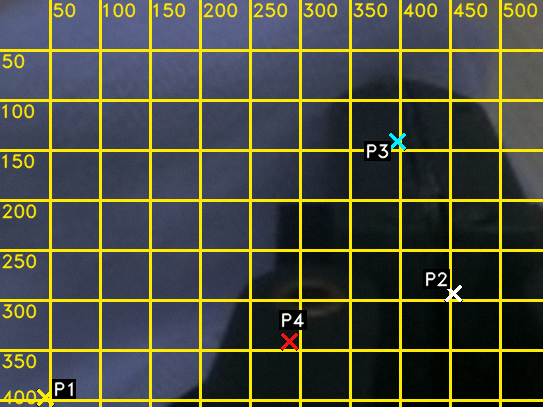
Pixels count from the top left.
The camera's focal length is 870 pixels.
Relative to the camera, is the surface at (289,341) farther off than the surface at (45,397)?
No.
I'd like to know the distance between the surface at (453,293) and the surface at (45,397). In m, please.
0.051 m.
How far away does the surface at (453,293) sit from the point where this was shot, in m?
0.074 m.
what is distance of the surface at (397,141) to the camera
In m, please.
0.086 m.
